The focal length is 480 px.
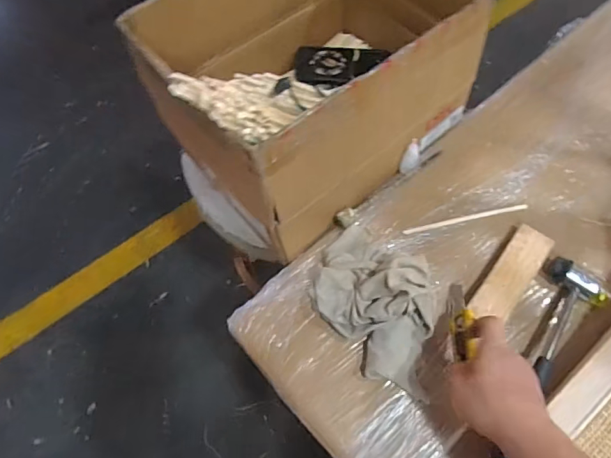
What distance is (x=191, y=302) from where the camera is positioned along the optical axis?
147.0cm

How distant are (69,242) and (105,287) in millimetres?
217

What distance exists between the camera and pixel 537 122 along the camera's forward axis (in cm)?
77.2

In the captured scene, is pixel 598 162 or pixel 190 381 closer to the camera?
pixel 598 162

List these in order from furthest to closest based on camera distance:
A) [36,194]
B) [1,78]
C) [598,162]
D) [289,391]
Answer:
[1,78] > [36,194] > [598,162] > [289,391]

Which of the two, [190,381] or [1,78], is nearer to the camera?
[190,381]

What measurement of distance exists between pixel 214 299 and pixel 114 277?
0.350 meters

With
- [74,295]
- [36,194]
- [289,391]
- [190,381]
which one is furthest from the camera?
[36,194]

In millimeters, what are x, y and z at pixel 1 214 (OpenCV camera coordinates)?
(-1023, -51, 1664)

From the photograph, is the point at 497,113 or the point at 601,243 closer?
the point at 601,243

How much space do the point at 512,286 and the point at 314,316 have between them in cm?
26.8

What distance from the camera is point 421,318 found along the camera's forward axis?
61.0cm

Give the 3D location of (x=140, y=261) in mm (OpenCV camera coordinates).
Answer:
(-530, 104, 1561)

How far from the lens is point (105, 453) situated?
4.336 ft

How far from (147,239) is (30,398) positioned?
0.555 m

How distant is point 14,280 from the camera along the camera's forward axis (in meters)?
1.570

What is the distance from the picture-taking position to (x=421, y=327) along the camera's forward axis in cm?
61.2

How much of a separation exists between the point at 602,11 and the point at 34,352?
168.0 centimetres

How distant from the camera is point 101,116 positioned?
5.751 feet

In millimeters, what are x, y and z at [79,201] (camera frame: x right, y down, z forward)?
(-778, -94, 1689)

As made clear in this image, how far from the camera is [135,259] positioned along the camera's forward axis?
1566 mm

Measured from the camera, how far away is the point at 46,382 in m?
1.413

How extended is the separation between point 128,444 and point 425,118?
1180 millimetres
